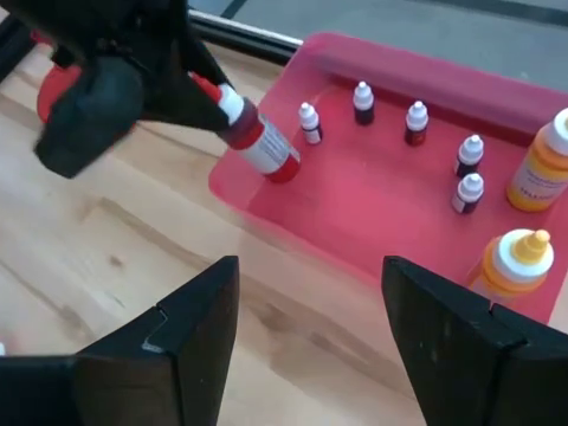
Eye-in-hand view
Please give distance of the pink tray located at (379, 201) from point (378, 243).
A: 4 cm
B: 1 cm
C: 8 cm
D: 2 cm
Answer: A
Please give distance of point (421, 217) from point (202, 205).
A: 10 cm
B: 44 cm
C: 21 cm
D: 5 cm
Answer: C
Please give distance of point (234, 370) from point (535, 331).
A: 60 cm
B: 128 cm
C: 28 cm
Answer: C
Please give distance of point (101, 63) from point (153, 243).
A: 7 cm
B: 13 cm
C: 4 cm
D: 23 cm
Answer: D
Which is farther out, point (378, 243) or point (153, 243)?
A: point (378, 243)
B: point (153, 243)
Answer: B
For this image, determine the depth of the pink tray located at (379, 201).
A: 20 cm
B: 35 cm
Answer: B
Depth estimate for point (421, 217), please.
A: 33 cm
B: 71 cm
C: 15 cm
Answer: A
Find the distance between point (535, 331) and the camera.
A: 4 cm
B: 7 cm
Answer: B
